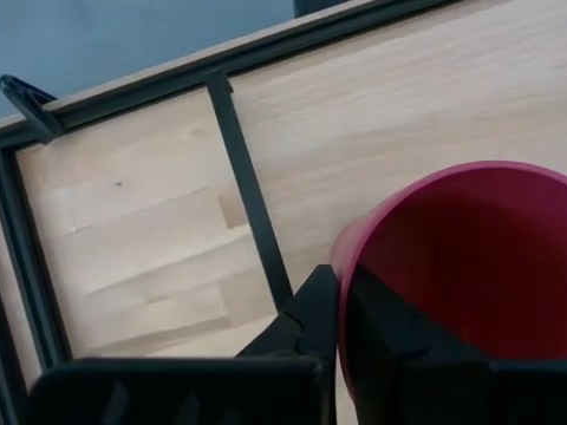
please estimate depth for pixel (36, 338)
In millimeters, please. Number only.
377
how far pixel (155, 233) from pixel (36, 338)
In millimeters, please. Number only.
154
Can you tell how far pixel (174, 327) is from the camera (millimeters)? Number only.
384
